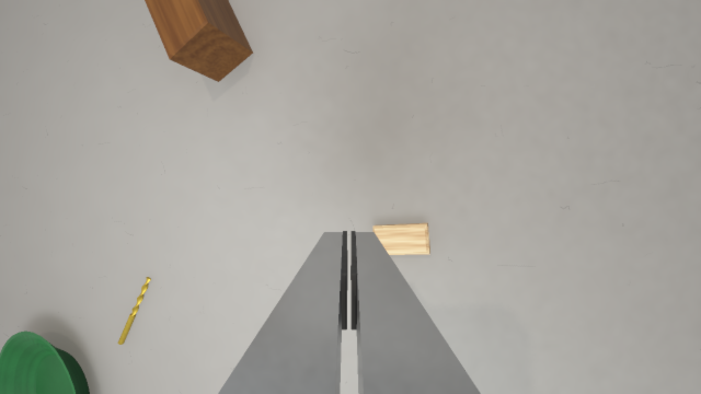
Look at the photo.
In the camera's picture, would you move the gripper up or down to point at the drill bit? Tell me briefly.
Should be down.
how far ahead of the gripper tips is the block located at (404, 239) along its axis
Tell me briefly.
Around 66 millimeters forward.
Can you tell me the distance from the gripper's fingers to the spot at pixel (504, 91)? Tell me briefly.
I estimate 125 millimeters.
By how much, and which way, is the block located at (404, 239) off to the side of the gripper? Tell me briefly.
About 31 millimeters right, I think.
